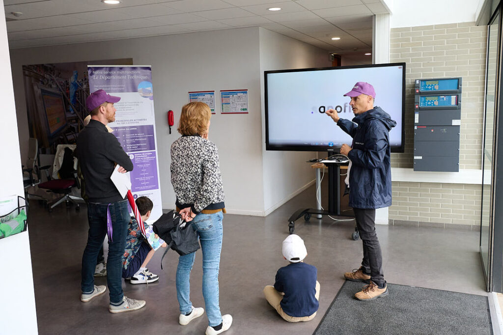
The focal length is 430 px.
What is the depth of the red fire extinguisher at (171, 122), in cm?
608.6
